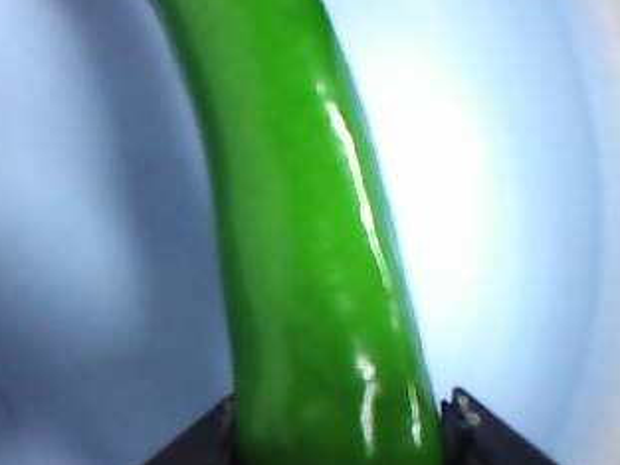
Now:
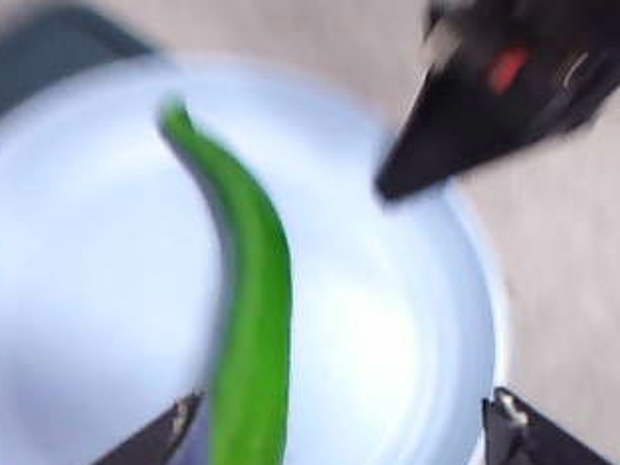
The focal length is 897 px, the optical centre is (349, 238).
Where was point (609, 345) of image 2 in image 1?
out of view
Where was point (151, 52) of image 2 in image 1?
out of view
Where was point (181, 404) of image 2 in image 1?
on the gripper
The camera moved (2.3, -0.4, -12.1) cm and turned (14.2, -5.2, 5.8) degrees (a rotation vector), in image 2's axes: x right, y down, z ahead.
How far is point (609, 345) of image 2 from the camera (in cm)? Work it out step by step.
Match in image 1: out of view, so can't triangulate
Depth ~ 45.2 cm
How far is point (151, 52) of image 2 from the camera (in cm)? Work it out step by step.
Match in image 1: out of view, so can't triangulate
Depth ~ 50.1 cm
